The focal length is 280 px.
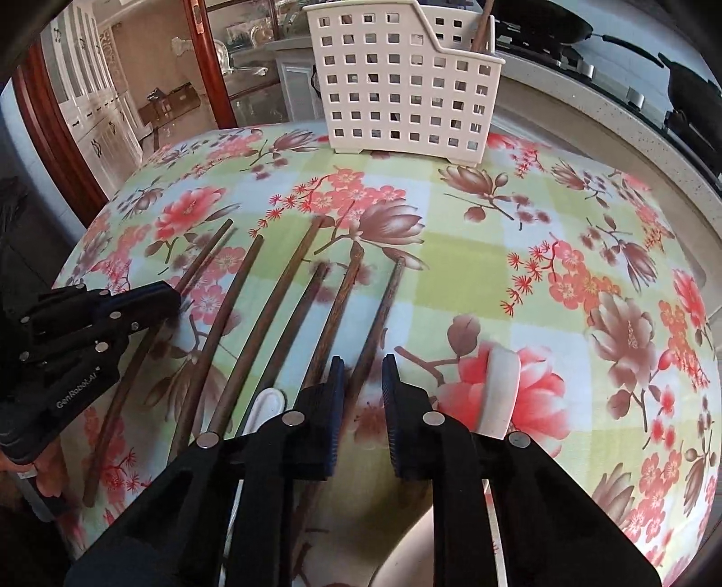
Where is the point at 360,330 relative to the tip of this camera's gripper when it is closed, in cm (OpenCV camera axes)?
(-0.2, -2.0, 1.2)

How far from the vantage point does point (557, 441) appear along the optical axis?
100mm

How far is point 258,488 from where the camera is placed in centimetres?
5.0

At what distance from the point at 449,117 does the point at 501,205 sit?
0.083 metres

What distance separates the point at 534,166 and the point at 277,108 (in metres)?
2.545

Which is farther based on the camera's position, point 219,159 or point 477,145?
point 219,159

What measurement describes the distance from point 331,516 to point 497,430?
8.2 cm

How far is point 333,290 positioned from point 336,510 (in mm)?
114

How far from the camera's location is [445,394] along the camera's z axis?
4.75 inches

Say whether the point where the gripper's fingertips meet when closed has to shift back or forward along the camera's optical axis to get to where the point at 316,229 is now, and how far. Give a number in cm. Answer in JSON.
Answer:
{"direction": "forward", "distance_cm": 5.3}

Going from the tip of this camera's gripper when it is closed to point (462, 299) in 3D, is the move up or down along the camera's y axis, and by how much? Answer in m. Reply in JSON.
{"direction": "up", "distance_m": 0.036}

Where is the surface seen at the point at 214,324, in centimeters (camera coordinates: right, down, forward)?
(-8.8, 1.5, 14.7)

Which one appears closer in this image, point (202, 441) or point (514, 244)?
point (202, 441)

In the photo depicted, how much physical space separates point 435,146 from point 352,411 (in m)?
0.213

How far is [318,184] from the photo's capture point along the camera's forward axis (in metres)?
0.211

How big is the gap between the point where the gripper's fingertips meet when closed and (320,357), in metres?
0.024

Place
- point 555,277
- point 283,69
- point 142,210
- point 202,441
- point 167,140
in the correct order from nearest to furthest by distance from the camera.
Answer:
1. point 202,441
2. point 555,277
3. point 142,210
4. point 283,69
5. point 167,140

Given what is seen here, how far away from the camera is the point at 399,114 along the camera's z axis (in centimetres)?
19.1

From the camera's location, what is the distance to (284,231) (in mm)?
184

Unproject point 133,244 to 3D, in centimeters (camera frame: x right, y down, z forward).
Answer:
(-22.6, -5.3, 20.0)

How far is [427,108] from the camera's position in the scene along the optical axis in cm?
17.8

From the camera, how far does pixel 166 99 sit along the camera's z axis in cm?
311.0

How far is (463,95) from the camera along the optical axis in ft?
0.521

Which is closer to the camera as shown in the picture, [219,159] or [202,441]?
[202,441]

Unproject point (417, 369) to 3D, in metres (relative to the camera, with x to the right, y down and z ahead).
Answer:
(0.026, 0.034, 0.129)

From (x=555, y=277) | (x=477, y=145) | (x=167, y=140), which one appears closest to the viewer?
(x=555, y=277)

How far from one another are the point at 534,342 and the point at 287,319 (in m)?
0.136
